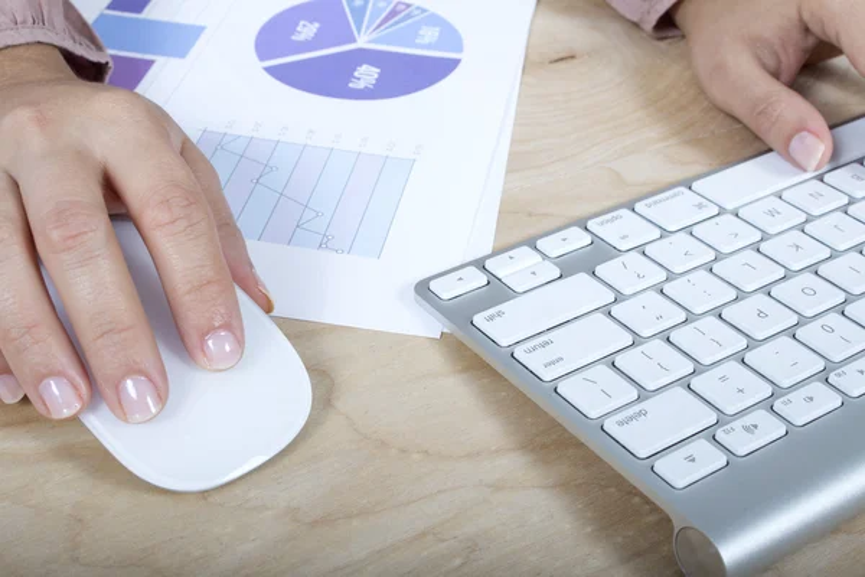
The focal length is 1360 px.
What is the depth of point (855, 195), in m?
0.491
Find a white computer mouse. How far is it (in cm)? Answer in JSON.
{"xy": [205, 400], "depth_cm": 40.8}
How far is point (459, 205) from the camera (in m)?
0.510
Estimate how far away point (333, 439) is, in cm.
41.6
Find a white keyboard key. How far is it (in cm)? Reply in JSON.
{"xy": [542, 309], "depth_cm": 43.8}
